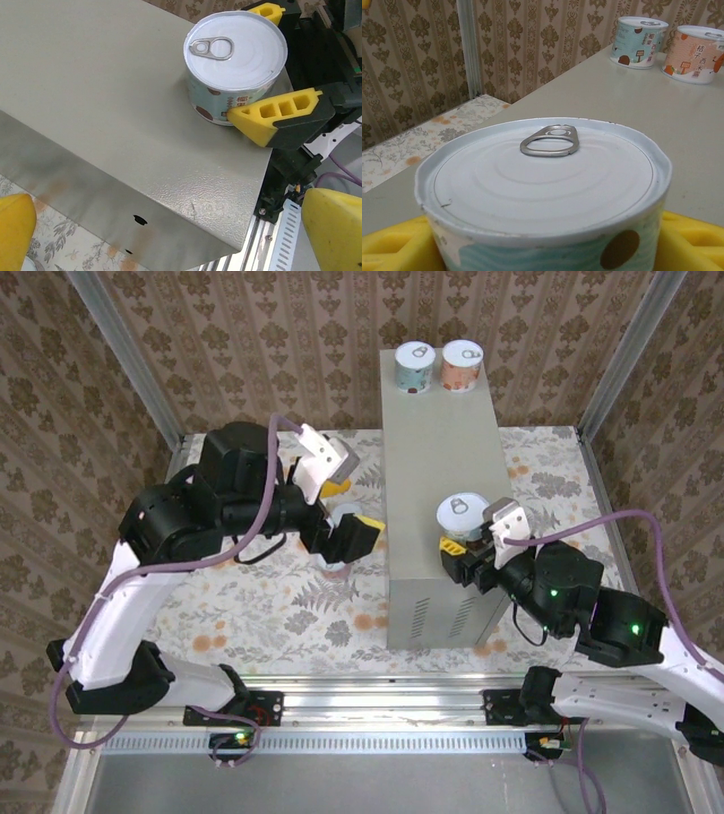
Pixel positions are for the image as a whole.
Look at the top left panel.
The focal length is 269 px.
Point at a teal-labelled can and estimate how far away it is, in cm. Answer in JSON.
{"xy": [236, 55], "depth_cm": 20.0}
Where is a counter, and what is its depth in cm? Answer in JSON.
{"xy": [78, 79], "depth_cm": 24.8}
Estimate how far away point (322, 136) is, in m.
0.467
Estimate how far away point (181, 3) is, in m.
0.778
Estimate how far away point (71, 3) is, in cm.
31.2
